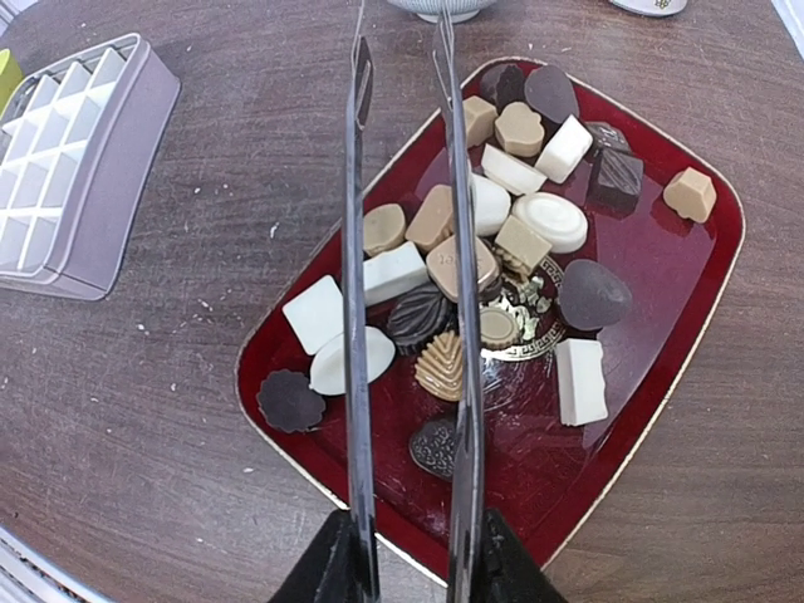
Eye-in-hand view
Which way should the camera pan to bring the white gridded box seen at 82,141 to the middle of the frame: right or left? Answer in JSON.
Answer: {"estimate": "left"}
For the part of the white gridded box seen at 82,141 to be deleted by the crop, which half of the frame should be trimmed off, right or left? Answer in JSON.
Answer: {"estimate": "left"}
